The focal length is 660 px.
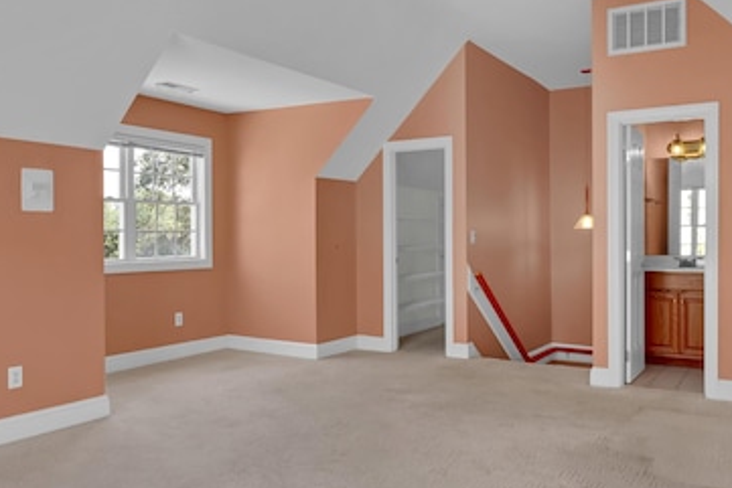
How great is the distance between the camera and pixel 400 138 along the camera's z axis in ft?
21.7

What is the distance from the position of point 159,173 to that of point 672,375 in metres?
5.12

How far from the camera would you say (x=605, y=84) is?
16.6ft

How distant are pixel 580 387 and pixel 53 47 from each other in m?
4.21

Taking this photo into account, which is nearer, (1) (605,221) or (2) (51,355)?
(2) (51,355)

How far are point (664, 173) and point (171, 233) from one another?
17.2ft

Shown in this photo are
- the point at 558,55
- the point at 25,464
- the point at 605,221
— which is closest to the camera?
the point at 25,464

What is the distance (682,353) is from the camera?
19.7 feet

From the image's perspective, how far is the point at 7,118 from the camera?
3973 millimetres

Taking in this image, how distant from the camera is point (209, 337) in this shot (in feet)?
22.8

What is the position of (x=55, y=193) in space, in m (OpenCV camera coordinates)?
(-1.94, -0.32, 4.30)

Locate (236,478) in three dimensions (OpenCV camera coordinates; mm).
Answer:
(-640, 1177, 3337)

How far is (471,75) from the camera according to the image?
6309 mm

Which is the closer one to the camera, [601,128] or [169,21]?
[169,21]

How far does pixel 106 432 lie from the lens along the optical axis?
4.20 meters

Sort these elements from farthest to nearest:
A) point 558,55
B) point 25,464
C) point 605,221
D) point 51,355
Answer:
point 558,55
point 605,221
point 51,355
point 25,464

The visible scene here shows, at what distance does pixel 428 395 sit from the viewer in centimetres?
490

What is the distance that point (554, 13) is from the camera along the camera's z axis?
5.56m

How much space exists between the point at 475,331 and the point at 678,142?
296 cm

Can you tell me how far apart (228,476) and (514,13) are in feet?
14.3

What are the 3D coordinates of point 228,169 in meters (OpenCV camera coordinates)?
(-1.43, -0.79, 7.07)

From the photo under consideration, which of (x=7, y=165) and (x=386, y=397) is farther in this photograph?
(x=386, y=397)

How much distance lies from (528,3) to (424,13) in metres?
0.86
